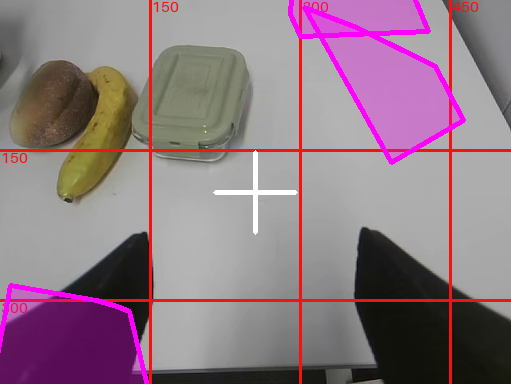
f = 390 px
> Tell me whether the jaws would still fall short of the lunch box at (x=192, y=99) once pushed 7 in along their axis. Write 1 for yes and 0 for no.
1
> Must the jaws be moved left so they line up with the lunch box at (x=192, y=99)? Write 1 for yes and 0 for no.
1
